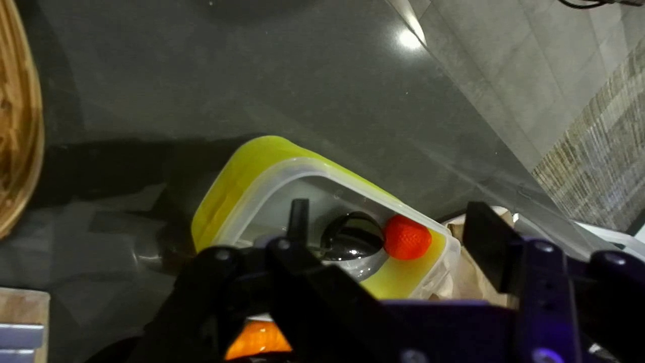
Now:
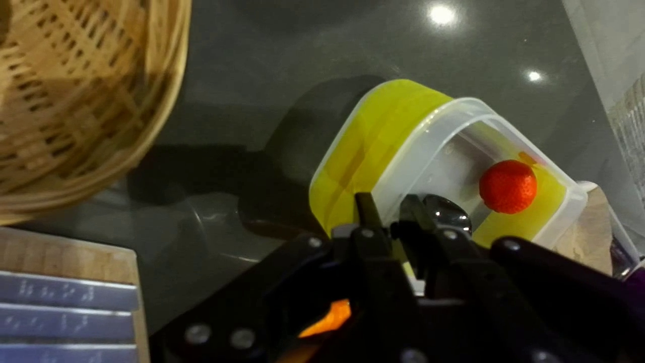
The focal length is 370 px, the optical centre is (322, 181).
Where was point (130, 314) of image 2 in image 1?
[32, 352]
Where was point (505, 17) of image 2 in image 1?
[382, 77]
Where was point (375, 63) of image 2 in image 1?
[263, 121]
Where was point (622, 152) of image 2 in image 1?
[534, 177]
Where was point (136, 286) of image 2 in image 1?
[43, 326]
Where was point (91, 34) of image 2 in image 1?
out of view
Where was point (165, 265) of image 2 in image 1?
[83, 303]
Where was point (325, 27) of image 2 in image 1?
[210, 97]
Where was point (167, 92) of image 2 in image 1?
[28, 179]
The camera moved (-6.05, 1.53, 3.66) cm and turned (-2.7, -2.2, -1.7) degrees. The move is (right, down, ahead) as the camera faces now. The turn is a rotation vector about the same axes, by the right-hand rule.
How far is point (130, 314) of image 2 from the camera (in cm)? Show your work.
Same point in image 1: (32, 352)
Lens distortion: small
Corrected for the turn = (32, 352) rotated by (2.7, 2.2, 1.7) degrees = (55, 319)
Parallax in x = 55 - 130 = -75 px
Pixels from centre = 55 - 322 = -267 px
Depth = (focal length * move right - pixels from centre * move ahead) / parallax = (370 * (-6.05) - (-267) * 3.66) / (-75) = (-2238.5 - (-977.22)) / (-75) = -1261.28 / (-75) = 16.8 cm
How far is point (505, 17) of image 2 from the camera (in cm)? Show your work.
Same point in image 1: (382, 77)
Lens distortion: small
Corrected for the turn = (382, 77) rotated by (2.7, 2.2, 1.7) degrees = (401, 59)
Parallax in x = 401 - 505 = -104 px
Pixels from centre = 401 - 322 = 79 px
Depth = (focal length * move right - pixels from centre * move ahead) / parallax = (370 * (-6.05) - 79 * 3.66) / (-104) = (-2238.5 - 289.14) / (-104) = -2527.64 / (-104) = 24.3 cm
